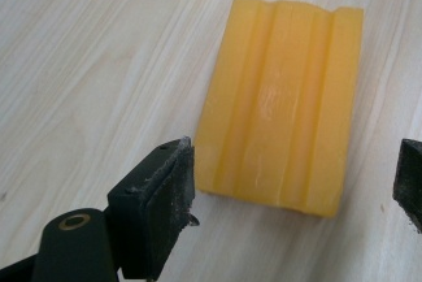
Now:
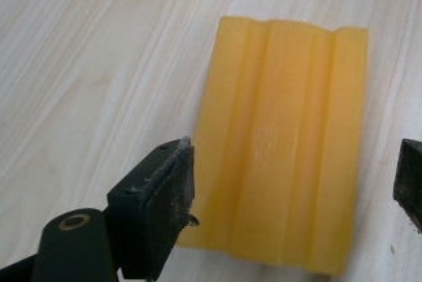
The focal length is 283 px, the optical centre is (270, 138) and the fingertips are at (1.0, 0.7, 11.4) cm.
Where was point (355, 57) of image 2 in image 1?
[350, 32]
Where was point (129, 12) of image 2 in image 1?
out of view
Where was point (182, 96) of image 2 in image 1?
[196, 71]
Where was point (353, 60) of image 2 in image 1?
[349, 35]
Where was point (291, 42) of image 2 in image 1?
[295, 20]
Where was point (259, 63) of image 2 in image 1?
[266, 36]
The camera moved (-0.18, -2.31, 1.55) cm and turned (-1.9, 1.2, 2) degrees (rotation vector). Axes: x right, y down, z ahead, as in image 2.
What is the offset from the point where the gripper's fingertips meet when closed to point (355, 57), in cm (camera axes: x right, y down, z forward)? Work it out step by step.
Match in image 1: (350, 32)
Lens distortion: small
Without the rotation = (350, 32) rotated by (1.9, -1.2, -2) degrees = (341, 19)
Shift in y = 19 - 57 = -38 px
Pixels from centre = 19 - 138 = -119 px
Depth = (focal length * move down - pixels from centre * move ahead) / shift = (283 * (-2.31) - (-119) * 1.55) / (-38) = (-653.73 - (-184.45)) / (-38) = -469.28 / (-38) = 12.3 cm
Right of the camera = (x - centre x) * depth / focal length = (355 - 270) * 12.3 / 283 = 3.7 cm
Down from the camera = (y - centre y) * depth / focal length = (57 - 138) * 12.3 / 283 = -3.5 cm
Offset = (right, down, depth) - fingertips = (3.7, -3.5, 12.3) - (1.0, 0.7, 11.4) = (2.7, -4.2, 0.9) cm
Between the fingers? no
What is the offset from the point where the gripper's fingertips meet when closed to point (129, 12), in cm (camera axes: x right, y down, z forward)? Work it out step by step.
Match in image 1: out of view, so can't triangulate
Estimated depth ≈ 17.6 cm
Right of the camera = (x - centre x) * depth / focal length = (129 - 270) * 17.6 / 283 = -8.8 cm
Down from the camera = (y - centre y) * depth / focal length = (12 - 138) * 17.6 / 283 = -7.8 cm
Offset = (right, down, depth) - fingertips = (-8.8, -7.8, 17.6) - (1.0, 0.7, 11.4) = (-9.8, -8.5, 6.2) cm
Between the fingers? no
